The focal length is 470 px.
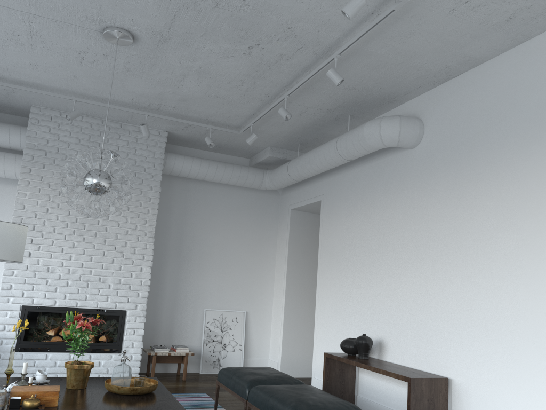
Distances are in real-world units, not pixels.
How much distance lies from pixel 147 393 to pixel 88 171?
1.67m

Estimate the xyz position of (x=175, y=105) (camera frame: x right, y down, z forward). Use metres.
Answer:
(-1.13, -1.14, 5.46)

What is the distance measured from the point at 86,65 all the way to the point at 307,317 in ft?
14.9

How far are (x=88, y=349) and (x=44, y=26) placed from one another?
144 inches

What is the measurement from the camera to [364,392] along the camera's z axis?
488 cm

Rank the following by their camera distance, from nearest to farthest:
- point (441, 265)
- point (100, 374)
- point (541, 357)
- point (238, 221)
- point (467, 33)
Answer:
point (541, 357) → point (467, 33) → point (441, 265) → point (100, 374) → point (238, 221)

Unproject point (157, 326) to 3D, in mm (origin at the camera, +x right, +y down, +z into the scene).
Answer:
(-1607, 1681, 6553)

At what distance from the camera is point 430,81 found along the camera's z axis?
4.40m

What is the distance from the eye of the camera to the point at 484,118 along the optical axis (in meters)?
3.90

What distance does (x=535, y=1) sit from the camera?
3.15m

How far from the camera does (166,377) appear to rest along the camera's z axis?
6205 millimetres

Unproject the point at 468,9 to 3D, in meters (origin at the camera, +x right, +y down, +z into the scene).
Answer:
(1.36, -1.36, 3.29)

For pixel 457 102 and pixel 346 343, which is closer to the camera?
pixel 457 102

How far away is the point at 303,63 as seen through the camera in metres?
4.24

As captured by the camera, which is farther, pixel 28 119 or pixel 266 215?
pixel 266 215

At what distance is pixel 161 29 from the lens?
3.83 metres

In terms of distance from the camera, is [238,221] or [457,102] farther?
[238,221]

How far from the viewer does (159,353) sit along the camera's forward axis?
5.99m

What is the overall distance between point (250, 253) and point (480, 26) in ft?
15.4

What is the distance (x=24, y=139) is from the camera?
5.77 metres

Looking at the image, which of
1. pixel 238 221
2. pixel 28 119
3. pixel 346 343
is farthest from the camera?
pixel 238 221

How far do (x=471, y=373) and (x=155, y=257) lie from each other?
4418 millimetres

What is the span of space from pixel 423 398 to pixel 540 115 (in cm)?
231
